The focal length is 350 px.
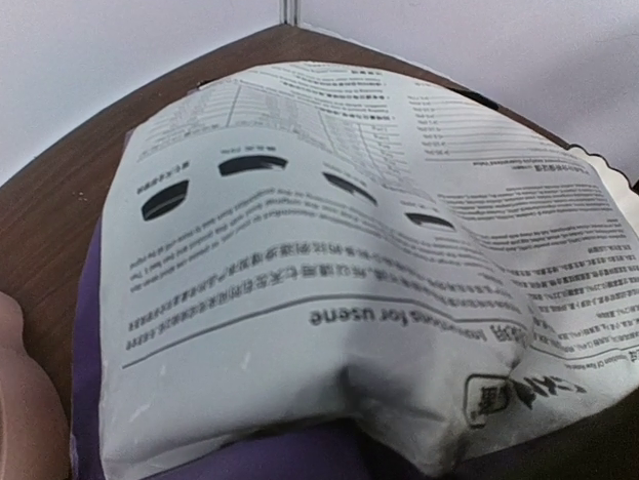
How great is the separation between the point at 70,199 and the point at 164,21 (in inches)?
12.45

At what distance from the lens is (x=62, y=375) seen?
0.195 m

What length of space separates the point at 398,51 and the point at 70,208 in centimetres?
54.6

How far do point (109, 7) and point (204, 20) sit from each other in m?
0.173

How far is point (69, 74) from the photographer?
0.347 m

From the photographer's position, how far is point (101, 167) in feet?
1.062

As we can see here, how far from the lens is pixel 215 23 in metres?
0.494

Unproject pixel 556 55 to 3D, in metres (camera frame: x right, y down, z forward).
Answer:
(0.329, -0.262, 0.359)

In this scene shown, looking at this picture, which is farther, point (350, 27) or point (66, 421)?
point (350, 27)

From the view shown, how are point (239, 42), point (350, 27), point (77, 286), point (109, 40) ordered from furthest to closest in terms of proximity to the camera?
1. point (350, 27)
2. point (239, 42)
3. point (109, 40)
4. point (77, 286)

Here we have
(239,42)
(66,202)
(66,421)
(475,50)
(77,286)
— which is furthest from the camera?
(239,42)

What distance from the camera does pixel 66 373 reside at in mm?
196

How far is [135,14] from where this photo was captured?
376mm

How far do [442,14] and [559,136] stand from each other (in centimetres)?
26.0

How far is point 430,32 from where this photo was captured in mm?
471

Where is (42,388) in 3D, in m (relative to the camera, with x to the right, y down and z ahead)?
(-0.198, 0.103, 0.176)

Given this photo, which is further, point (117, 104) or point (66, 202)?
point (117, 104)

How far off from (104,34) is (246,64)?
0.712 feet

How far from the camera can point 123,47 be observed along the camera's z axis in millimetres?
393

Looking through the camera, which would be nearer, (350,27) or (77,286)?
(77,286)

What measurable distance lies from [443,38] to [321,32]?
24.5 centimetres

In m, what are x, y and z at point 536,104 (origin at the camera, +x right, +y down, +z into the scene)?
(0.323, -0.206, 0.420)

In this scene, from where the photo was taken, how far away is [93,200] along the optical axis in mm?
295
